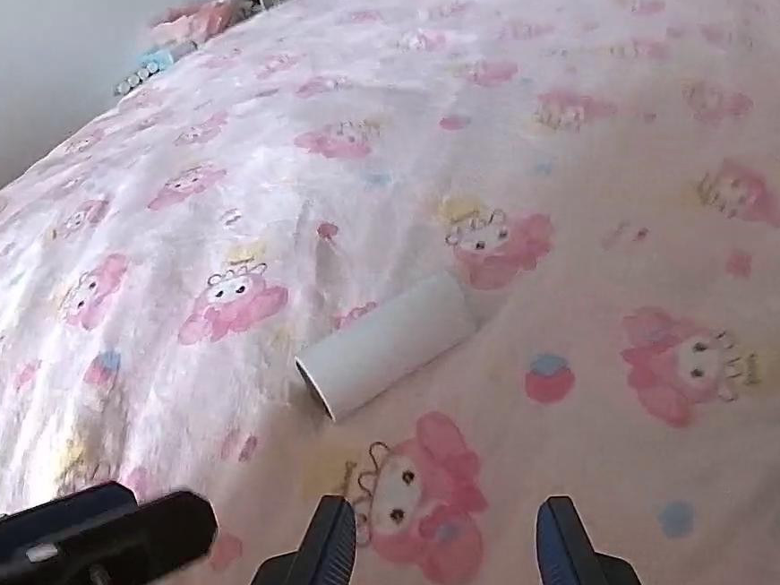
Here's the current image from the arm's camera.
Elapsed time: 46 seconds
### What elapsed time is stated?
46 seconds

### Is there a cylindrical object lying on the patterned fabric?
Yes, a cylindrical object is lying on the patterned fabric.

### How long is the white paper roll at x=390, y=345 from one end to the other in cm? Return JSON.
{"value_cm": 10.1}

### Please identify which of the white paper roll at x=390, y=345 and the bedspread at x=631, y=130 is nearest the camera. Return JSON.
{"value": "white paper roll"}

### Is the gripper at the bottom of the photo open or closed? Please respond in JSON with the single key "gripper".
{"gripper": "open"}

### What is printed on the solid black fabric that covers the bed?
The fabric is not solid black; it is pale pink and printed with pink cartoon characters.

### Hey, how wide's the white paper roll at x=390, y=345 in cm? Return JSON.
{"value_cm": 4.2}

